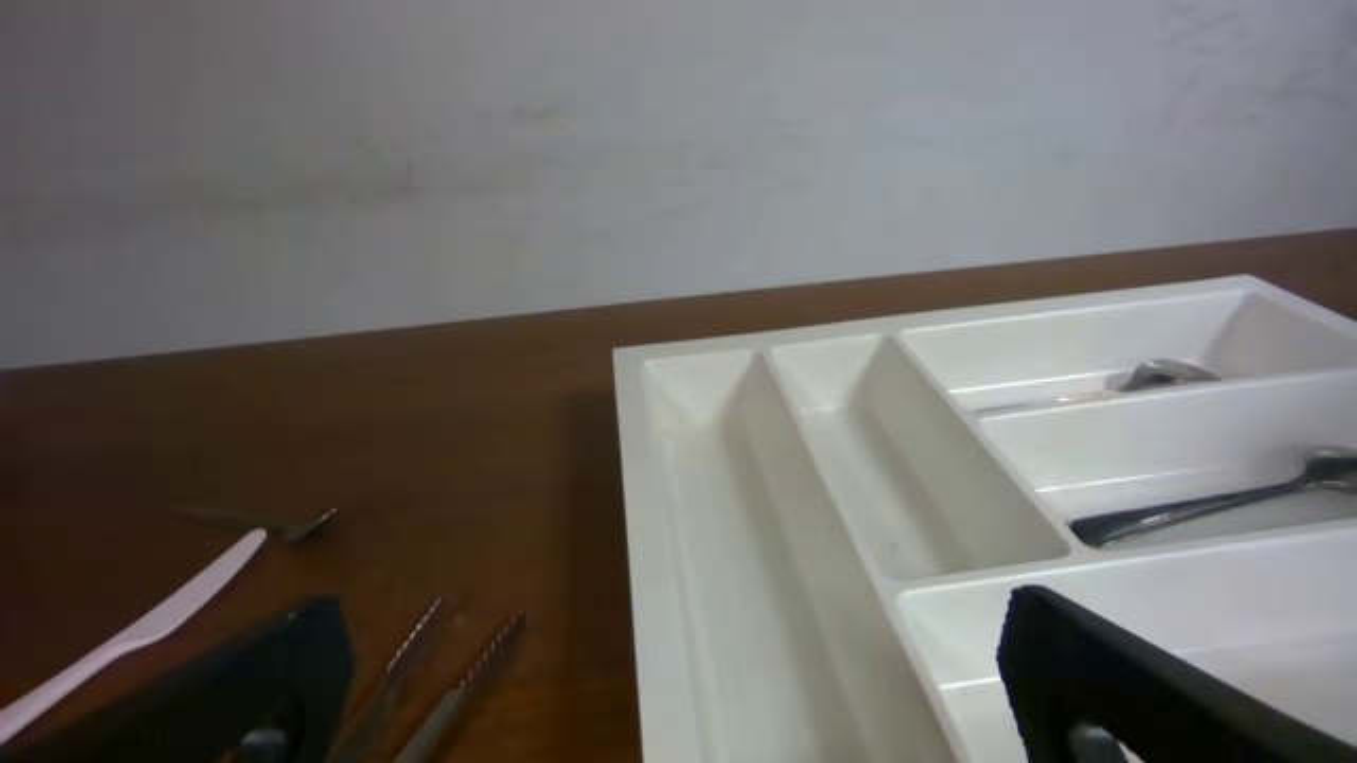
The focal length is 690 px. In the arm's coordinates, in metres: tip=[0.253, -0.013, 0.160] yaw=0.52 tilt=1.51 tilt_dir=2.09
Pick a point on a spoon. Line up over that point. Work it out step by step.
Spoon: pixel (1129, 526)
Where the gripper would land: below the picture
Gap right in the picture ≈ 0.212 m
Gap up in the picture ≈ 0.193 m
Picture right, in the arm's axes = (cos(yaw), sin(yaw)) = (cos(0.52), sin(0.52)) = (0.868, 0.497)
Picture up, in the arm's axes = (-sin(yaw), cos(yaw)) = (-0.497, 0.868)
Move = gap right × picture right + gap up × picture up = 0.212 × (0.868, 0.497) + 0.193 × (-0.497, 0.868) = (0.088, 0.273) m
Target = tip + move = (0.253, -0.013) + (0.088, 0.273) = (0.341, 0.260) m
Length of the move = √(0.088² + 0.273²) = 0.287 m
Lined up before moving (within 0.02 m)? 0.287 ≥ 0.02, so no
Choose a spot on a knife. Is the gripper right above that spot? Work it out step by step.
Knife: pixel (450, 711)
Where the gripper would land: below the picture
Gap right in the picture ≈ -0.104 m
Gap up in the picture ≈ 0.109 m
Picture right, in the arm's axes = (cos(yaw), sin(yaw)) = (cos(0.52), sin(0.52)) = (0.868, 0.497)
Picture up, in the arm's axes = (-sin(yaw), cos(yaw)) = (-0.497, 0.868)
Move = gap right × picture right + gap up × picture up = -0.104 × (0.868, 0.497) + 0.109 × (-0.497, 0.868) = (-0.144, 0.043) m
Target = tip + move = (0.253, -0.013) + (-0.144, 0.043) = (0.109, 0.030) m
Length of the move = √((-0.144)² + 0.043²) = 0.150 m
Lined up (within 0.02 m)? 0.150 ≥ 0.02, so no
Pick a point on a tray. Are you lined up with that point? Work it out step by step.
Tray: pixel (798, 518)
Where the gripper would land: below the picture
Gap right in the picture ≈ 0.050 m
Gap up in the picture ≈ 0.203 m
Picture right, in the arm's axes = (cos(yaw), sin(yaw)) = (cos(0.52), sin(0.52)) = (0.868, 0.497)
Picture up, in the arm's axes = (-sin(yaw), cos(yaw)) = (-0.497, 0.868)
Move = gap right × picture right + gap up × picture up = 0.050 × (0.868, 0.497) + 0.203 × (-0.497, 0.868) = (-0.057, 0.201) m
Target = tip + move = (0.253, -0.013) + (-0.057, 0.201) = (0.196, 0.188) m
Length of the move = √((-0.057)² + 0.201²) = 0.209 m
Lined up (within 0.02 m)? 0.209 ≥ 0.02, so no
